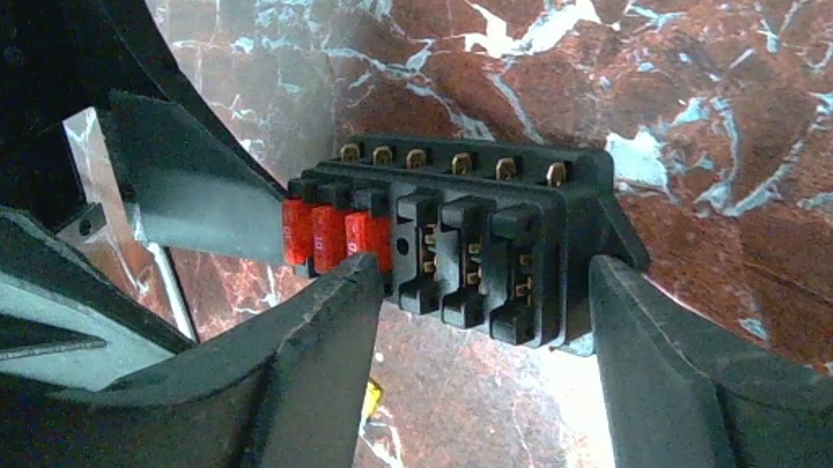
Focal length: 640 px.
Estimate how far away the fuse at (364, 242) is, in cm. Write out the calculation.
Physical span ~ 1.1 cm
Opposite edges: (347, 242), (389, 242)
Span in pixels = 389 - 347 = 42 px
Distance from the camera = focal length * physical span / span in pixels = 640 * 1.1 / 42 = 16.8 cm
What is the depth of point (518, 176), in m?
0.158
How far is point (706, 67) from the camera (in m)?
0.137
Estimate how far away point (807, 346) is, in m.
0.132
